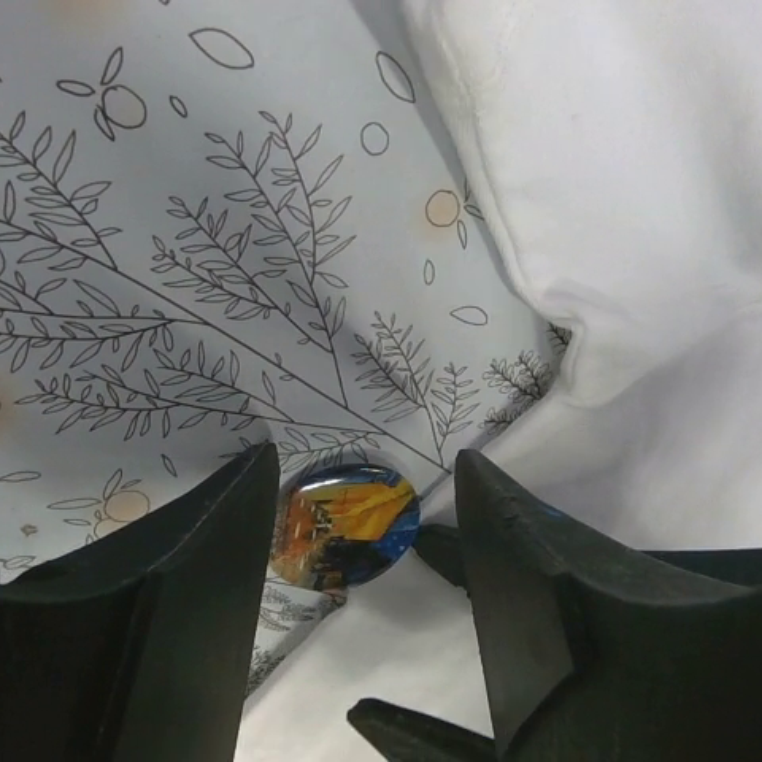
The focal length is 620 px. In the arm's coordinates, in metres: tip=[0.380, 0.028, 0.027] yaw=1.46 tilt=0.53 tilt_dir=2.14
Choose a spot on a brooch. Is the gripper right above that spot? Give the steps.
Brooch: at (345, 526)
Where the gripper would land: (346, 438)
Offset right in the image ≈ -0.003 m
Offset up in the image ≈ -0.026 m
Image right, in the arm's axes = (cos(yaw), sin(yaw)) = (cos(1.46), sin(1.46)) = (0.111, 0.994)
Image up, in the arm's axes = (-sin(yaw), cos(yaw)) = (-0.994, 0.111)
Move = offset right × image right + offset up × image up = -0.003 × (0.111, 0.994) + (-0.026) × (-0.994, 0.111) = (0.026, -0.006) m
Goal = tip + move = (0.380, 0.028) + (0.026, -0.006) = (0.406, 0.022) m
Length of the move = √(0.026² + (-0.006)²) = 0.027 m
Lined up (within 0.02 m)? 0.027 ≥ 0.02, so no
